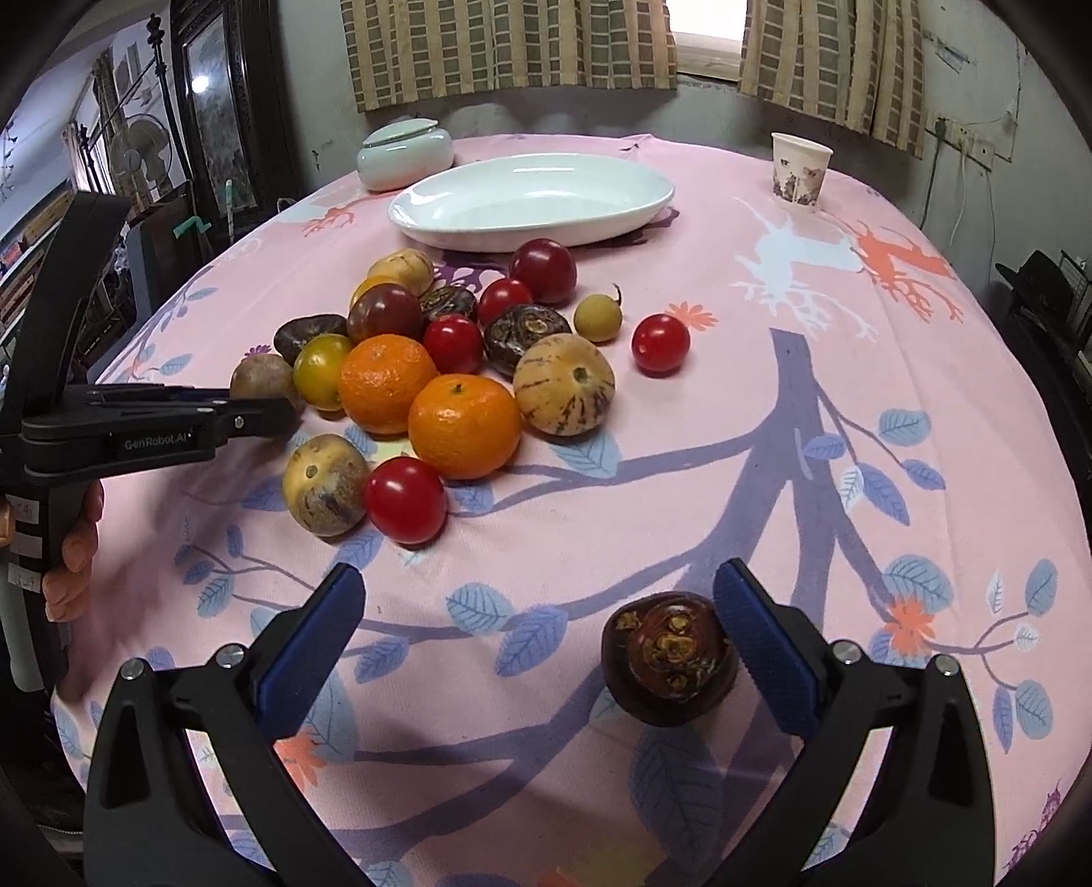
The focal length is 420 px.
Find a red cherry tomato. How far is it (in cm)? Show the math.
Location: (403, 490)
Opposite edges: (385, 462), (428, 540)
Span in the image = √((428 - 385)² + (540 - 462)²) = 89 px
Physical span ≈ 3.2 cm
Distance from the camera = focal length × physical span / span in the image = 420 × 3.2 / 89 = 15.1 cm
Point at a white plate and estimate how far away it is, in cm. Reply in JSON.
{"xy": [495, 205], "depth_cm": 36.1}
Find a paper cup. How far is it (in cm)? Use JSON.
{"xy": [802, 161], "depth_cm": 29.9}
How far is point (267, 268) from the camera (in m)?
0.346
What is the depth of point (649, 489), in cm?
16.1
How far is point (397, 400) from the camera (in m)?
0.169
